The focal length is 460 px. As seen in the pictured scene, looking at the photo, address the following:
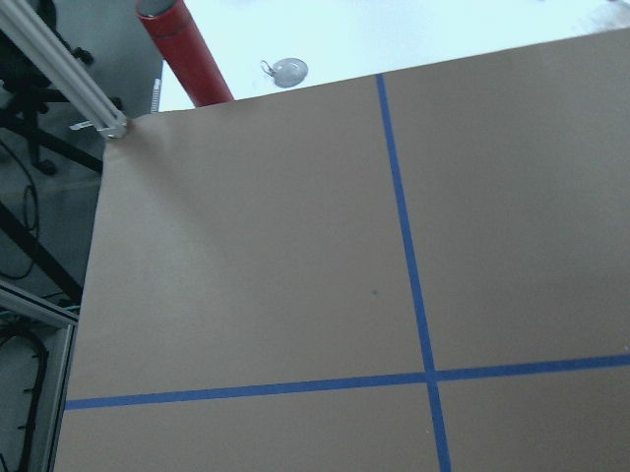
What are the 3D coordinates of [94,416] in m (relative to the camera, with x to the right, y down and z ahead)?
(-0.237, 0.193, 0.491)

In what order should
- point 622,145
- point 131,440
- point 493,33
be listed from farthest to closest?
point 493,33 > point 622,145 > point 131,440

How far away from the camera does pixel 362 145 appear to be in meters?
0.576

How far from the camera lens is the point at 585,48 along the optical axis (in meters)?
0.574

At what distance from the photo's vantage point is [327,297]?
499 millimetres

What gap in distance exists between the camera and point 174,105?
30.09 inches

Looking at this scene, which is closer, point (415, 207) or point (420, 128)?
point (415, 207)

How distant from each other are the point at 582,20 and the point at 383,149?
1.497ft

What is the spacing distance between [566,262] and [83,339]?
21.27 inches

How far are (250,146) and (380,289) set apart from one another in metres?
0.265

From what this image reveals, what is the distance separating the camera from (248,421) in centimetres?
45.8

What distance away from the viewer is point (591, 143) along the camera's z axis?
1.699 ft

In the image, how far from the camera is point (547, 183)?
1.663 ft

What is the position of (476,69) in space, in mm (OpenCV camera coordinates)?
(210, -219, 593)

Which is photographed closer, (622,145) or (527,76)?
(622,145)

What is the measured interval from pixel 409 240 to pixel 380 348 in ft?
0.409

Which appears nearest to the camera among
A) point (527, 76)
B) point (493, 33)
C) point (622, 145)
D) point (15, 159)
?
point (622, 145)

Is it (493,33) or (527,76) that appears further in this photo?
(493,33)

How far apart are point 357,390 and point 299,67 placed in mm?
572

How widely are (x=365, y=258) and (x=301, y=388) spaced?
15.5cm

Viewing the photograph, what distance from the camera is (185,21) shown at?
58.9 centimetres

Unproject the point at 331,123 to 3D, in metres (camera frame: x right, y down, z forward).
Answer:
(0.021, -0.150, 0.600)

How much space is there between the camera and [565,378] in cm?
42.1
